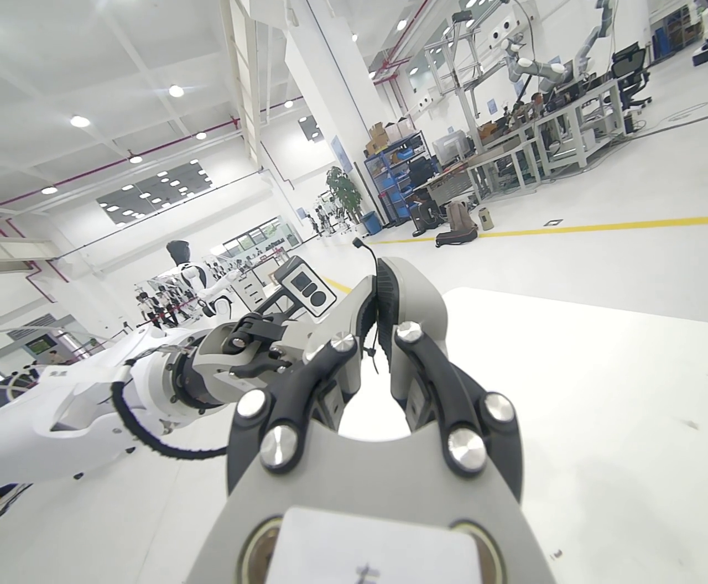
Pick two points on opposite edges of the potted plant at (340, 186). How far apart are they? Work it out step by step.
True span ≈ 114.1 cm
Edges: (328, 171), (360, 210)
Apparent span = √((360 − 328)² + (210 − 171)²) = 50 px
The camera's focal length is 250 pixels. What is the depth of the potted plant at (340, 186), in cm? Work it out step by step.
Depth = focal length × true span / apparent span = 250 × 114.1 / 50 = 570.5 cm
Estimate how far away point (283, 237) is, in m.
7.038
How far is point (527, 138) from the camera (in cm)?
358.1
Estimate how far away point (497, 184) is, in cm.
412.4
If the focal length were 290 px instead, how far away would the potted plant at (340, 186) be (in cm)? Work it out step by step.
Depth = focal length × true span / apparent span = 290 × 114.1 / 50 = 661.8 cm
